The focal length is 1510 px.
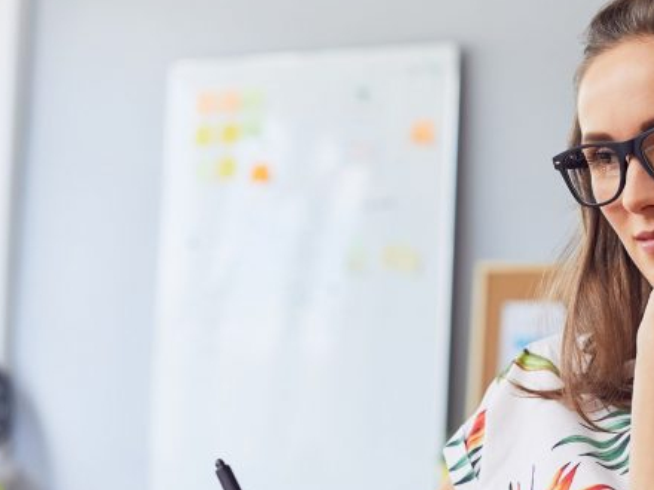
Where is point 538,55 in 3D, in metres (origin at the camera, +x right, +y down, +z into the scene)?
(0.61, -0.54, 4.32)

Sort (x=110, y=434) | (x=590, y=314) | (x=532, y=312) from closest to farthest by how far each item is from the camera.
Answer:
1. (x=590, y=314)
2. (x=532, y=312)
3. (x=110, y=434)

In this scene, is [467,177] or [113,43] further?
[113,43]

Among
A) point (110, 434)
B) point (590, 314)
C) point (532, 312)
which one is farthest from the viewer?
point (110, 434)

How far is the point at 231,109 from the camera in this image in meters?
4.79

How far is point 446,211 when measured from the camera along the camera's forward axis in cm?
434

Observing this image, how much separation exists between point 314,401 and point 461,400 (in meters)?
0.47

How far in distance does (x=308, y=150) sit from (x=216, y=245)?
431 mm

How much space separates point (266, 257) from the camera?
465cm

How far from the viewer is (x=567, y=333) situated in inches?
52.3

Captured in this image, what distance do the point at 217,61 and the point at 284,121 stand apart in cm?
36

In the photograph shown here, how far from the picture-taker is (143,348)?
194 inches

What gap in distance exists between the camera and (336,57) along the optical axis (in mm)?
4609

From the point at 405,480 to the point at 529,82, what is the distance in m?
1.20

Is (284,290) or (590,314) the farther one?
(284,290)

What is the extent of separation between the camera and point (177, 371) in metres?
4.79

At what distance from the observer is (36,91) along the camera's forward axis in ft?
17.4

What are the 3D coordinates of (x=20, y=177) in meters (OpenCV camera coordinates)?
(-1.05, -0.23, 5.30)

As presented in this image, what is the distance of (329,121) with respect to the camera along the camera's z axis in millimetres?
4587

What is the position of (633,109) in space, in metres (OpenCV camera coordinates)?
(0.24, -0.11, 1.18)

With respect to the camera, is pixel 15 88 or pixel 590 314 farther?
pixel 15 88

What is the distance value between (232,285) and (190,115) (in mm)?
585

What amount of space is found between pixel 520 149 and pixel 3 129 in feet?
6.34
